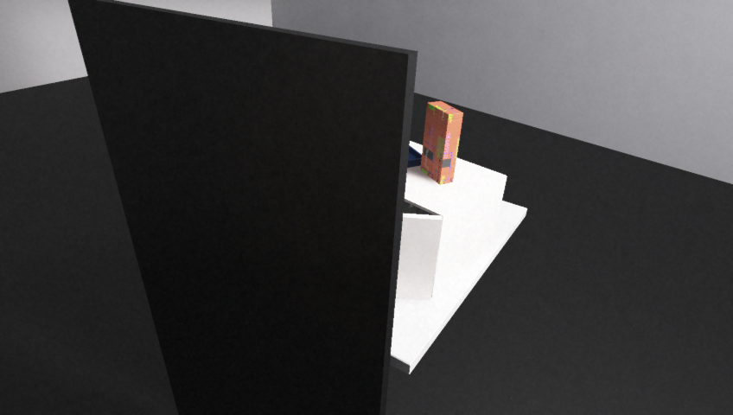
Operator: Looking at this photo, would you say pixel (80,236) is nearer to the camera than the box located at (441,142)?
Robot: no
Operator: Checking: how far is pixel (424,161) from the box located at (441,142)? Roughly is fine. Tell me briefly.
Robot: Roughly 9 centimeters.
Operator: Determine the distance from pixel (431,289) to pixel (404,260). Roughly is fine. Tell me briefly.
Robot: Straight line: 10 centimeters.
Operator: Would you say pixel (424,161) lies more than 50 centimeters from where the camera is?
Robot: yes
